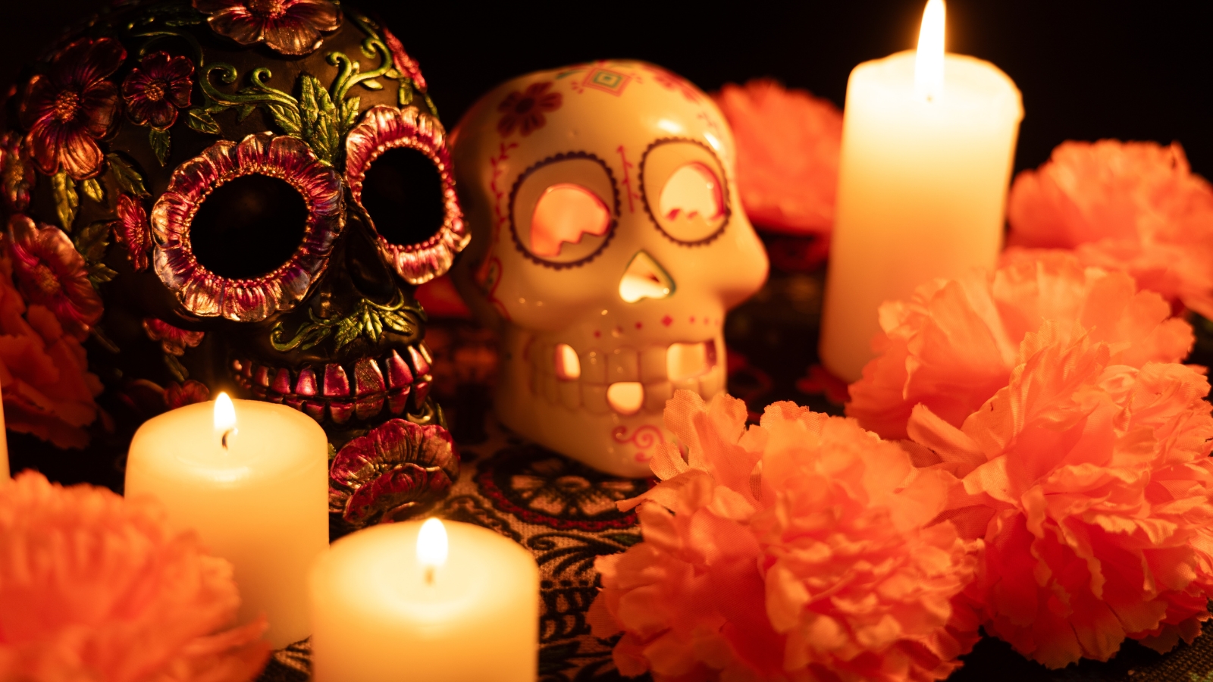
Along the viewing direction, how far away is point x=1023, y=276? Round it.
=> Around 53 cm
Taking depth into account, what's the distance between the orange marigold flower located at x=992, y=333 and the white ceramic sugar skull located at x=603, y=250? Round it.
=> Around 11 cm
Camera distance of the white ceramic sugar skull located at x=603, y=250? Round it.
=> Around 56 cm
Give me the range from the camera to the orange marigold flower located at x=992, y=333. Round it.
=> Around 52 cm
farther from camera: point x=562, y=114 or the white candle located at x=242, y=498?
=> Point x=562, y=114
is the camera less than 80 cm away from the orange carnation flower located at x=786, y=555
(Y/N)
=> Y
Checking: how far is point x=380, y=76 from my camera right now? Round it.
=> Around 53 cm
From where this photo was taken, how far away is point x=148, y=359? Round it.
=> Around 53 cm
